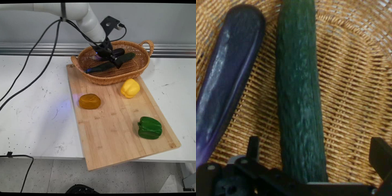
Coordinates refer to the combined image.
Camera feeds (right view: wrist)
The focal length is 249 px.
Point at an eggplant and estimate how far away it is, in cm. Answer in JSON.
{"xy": [224, 95], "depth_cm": 21.4}
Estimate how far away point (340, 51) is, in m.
0.259
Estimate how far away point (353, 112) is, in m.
0.245
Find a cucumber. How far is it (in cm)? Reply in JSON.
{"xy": [298, 99], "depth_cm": 19.6}
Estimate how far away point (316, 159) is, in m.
0.185
